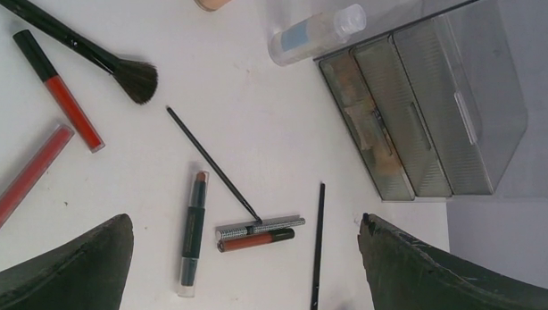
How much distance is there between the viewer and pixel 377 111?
0.521 meters

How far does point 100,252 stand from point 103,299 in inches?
0.62

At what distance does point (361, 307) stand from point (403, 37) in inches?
14.64

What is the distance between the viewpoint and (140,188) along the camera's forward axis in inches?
13.45

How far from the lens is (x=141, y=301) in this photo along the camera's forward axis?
33.0 centimetres

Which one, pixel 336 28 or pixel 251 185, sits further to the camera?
pixel 251 185

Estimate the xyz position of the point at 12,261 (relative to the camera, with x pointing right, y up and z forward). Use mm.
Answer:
(-194, -78, 266)

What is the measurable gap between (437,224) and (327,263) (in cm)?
33.3

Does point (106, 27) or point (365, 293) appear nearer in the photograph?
point (106, 27)

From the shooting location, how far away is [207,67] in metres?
0.407

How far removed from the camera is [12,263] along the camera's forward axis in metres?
0.266

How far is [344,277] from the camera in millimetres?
535

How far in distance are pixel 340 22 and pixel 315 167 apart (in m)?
0.187

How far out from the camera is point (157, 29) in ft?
1.214

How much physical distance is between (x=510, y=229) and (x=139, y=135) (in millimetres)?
730

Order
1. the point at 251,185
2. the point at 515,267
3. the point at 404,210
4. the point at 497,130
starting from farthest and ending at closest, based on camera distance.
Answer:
the point at 515,267 → the point at 404,210 → the point at 497,130 → the point at 251,185

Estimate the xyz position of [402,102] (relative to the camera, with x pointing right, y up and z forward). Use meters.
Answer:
(0.159, 0.065, 0.495)

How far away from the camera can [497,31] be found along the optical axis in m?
0.527

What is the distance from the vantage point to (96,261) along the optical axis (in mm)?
109

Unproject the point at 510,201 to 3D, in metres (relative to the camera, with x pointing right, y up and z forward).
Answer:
(0.453, -0.090, 0.759)

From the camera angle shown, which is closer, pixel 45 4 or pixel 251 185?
pixel 45 4

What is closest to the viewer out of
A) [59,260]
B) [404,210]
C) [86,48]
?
[59,260]

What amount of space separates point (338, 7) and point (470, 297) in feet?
1.845
